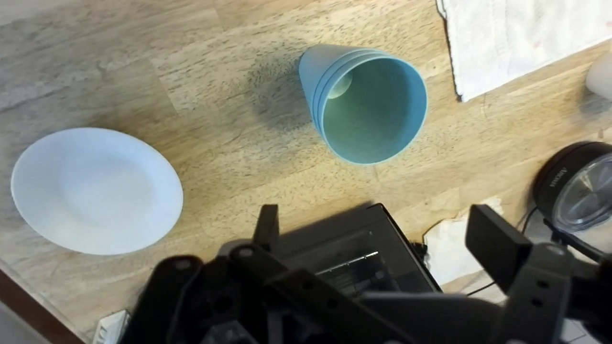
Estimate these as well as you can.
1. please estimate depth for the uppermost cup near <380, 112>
13 inches.
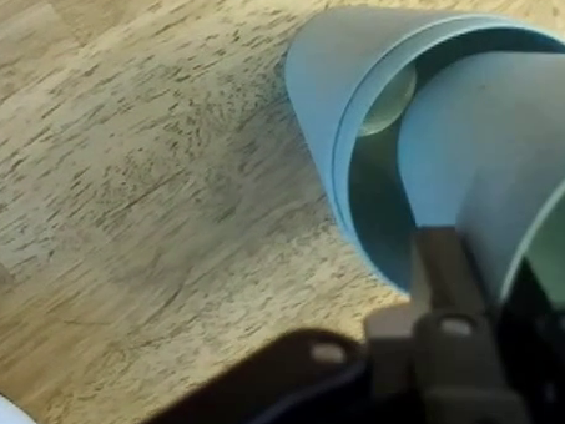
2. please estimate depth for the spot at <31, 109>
15 inches.
